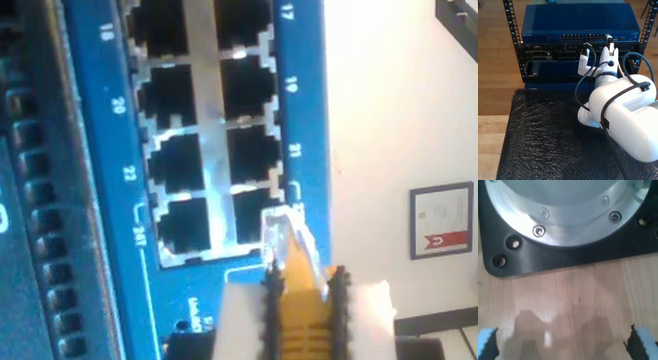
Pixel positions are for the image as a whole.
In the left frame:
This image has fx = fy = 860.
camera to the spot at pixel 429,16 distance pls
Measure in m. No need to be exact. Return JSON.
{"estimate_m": 2.8}
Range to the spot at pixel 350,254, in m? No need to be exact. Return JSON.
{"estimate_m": 3.3}
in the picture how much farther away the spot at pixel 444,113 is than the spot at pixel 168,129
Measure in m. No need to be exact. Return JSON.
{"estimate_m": 2.8}
